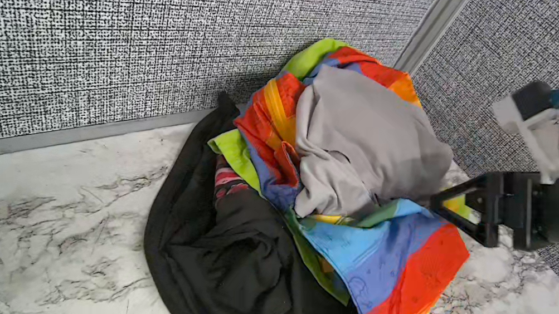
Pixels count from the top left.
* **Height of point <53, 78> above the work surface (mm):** 45
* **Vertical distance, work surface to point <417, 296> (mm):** 82
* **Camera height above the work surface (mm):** 356
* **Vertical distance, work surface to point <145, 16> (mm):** 116
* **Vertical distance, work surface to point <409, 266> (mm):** 93
